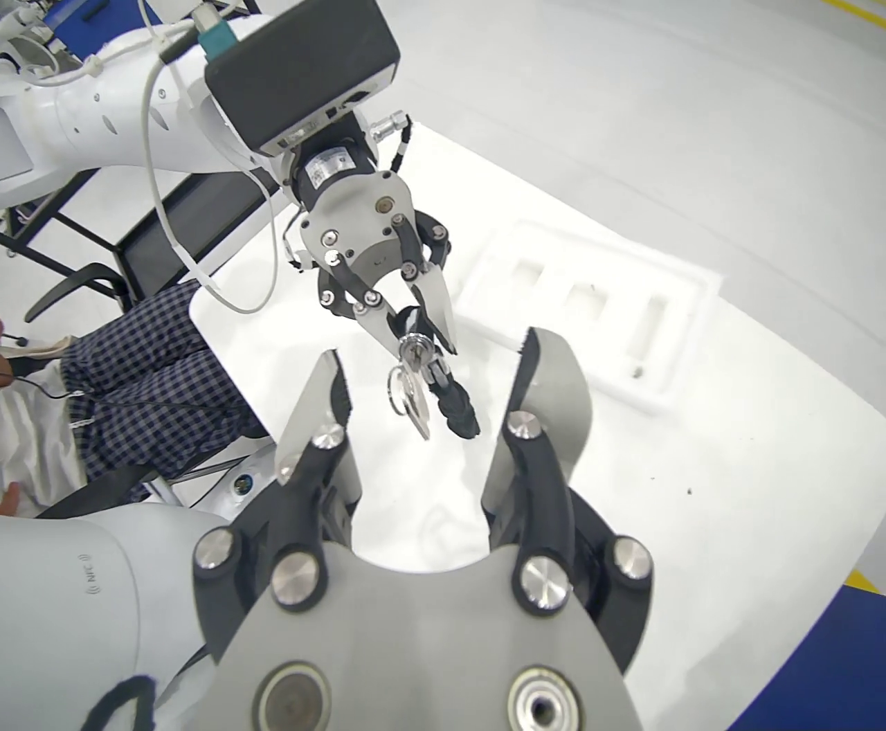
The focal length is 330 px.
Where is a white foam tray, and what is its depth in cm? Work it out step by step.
Location: (632, 308)
Endpoints: (478, 261), (696, 349)
Apparent size = sqrt((696 - 478)^2 + (349 - 261)^2) = 235 px
True size: about 31.2 cm
Distance from the camera = focal length * true size / apparent size = 330 * 31.2 / 235 = 43.8 cm
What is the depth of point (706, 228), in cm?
107.9
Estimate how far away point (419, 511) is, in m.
0.443
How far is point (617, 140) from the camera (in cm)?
125.4
